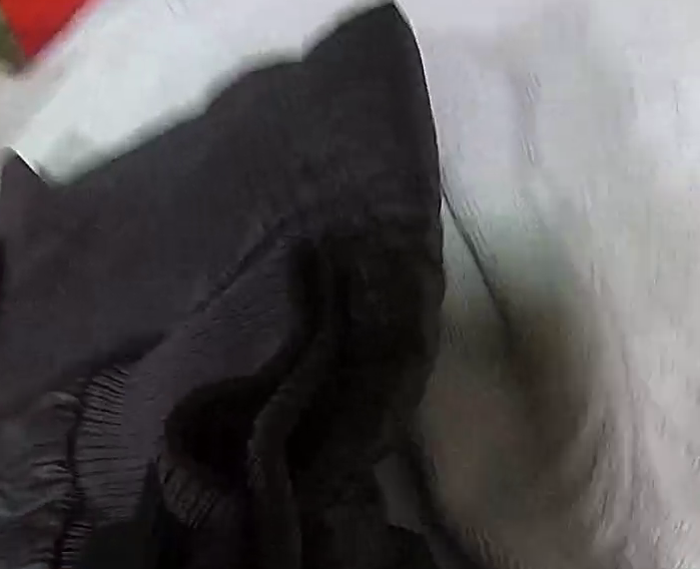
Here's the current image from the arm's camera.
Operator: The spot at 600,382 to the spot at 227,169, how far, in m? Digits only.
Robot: 0.132
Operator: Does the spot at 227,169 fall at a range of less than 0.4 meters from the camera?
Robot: yes
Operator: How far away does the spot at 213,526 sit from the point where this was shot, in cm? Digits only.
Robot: 9.6
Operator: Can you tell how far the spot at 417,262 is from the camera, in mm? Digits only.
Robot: 142
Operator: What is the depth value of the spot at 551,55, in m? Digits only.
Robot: 0.203
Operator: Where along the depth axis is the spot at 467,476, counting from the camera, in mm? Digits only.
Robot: 154
